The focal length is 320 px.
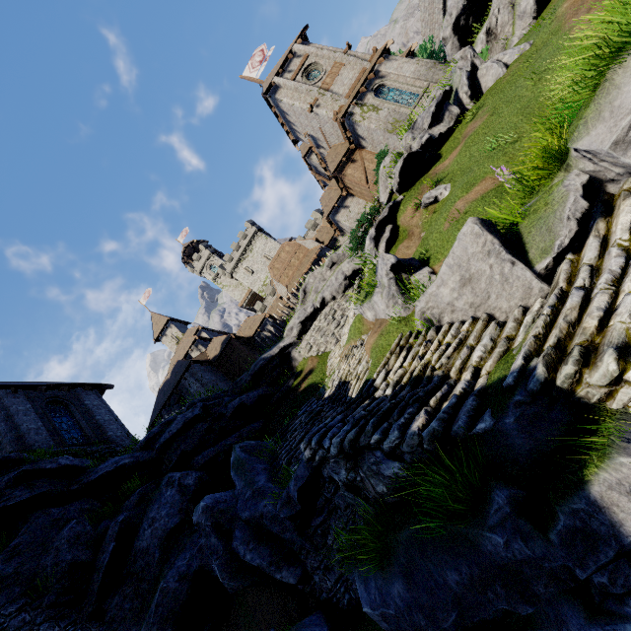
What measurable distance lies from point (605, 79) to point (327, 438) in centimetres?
683

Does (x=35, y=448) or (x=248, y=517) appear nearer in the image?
(x=248, y=517)

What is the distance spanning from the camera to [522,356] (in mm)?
3928

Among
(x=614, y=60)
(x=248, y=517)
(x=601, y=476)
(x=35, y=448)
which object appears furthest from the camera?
(x=35, y=448)

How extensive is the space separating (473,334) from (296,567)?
23.5 feet

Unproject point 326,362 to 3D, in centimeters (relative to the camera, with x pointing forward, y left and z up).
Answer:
(1850, -66, -275)

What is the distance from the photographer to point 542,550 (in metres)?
2.71

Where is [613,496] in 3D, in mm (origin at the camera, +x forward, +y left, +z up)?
(2469, -2334, -1416)

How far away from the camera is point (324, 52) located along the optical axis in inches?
1067

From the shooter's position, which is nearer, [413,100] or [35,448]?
[35,448]

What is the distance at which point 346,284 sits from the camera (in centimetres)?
2025

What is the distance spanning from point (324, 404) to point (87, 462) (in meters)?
12.0

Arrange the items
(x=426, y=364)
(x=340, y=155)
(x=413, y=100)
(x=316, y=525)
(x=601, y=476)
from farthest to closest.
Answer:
(x=340, y=155) > (x=413, y=100) > (x=316, y=525) > (x=426, y=364) > (x=601, y=476)

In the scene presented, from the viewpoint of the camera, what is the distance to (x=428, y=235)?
10.9 m

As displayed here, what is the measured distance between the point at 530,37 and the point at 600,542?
19654 mm

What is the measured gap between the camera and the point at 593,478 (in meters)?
2.58

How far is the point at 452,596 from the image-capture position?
3.46 m

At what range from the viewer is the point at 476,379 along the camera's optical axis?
510 cm

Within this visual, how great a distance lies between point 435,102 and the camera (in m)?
13.9

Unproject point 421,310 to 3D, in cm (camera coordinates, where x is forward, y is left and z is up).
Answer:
(762, -256, 13)

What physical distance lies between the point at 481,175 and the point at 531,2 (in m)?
13.5

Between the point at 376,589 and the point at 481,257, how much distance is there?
5.73 metres

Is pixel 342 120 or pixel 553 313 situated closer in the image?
pixel 553 313
